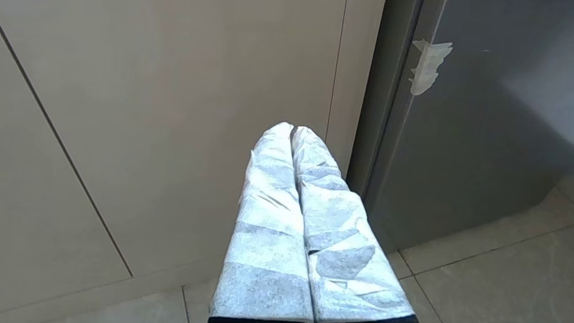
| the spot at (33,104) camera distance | 50.9 cm |
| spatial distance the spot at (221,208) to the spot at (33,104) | 42.0 cm |
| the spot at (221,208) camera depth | 83.1 cm |
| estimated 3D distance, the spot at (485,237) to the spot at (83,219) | 103.7 cm |
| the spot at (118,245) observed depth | 80.5 cm |
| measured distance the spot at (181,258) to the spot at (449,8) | 75.0 cm |
